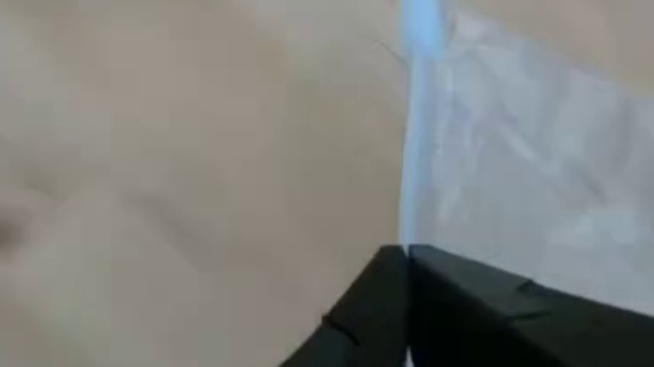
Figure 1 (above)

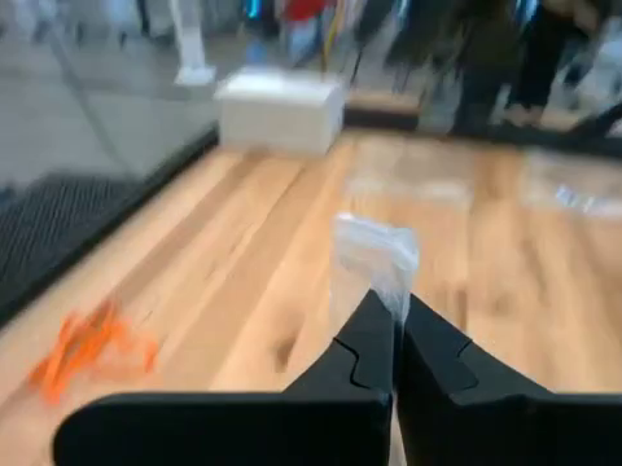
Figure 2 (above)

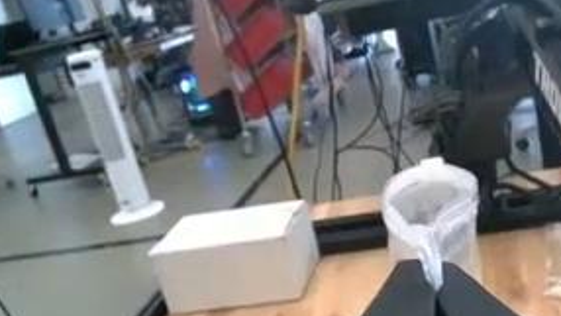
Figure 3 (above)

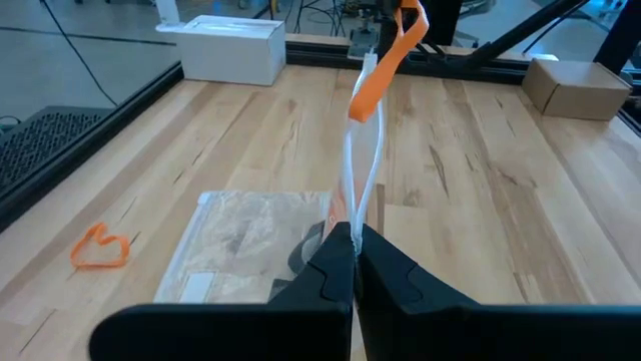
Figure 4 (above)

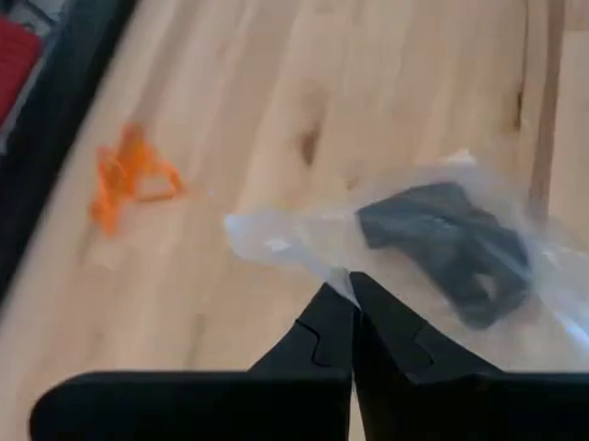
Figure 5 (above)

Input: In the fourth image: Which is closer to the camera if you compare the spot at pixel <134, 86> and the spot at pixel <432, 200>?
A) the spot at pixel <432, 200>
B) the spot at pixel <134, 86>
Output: A
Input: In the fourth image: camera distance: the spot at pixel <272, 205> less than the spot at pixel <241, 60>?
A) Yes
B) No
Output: A
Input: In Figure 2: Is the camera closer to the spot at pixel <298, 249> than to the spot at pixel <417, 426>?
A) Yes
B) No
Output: B
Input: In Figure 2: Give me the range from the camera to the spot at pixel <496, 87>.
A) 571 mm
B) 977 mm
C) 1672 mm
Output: A
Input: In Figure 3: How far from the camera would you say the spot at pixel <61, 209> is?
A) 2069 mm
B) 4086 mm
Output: B
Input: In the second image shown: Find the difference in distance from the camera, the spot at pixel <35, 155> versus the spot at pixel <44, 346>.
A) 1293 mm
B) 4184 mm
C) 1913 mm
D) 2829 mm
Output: C
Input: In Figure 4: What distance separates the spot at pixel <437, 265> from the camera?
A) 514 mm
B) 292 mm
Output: B
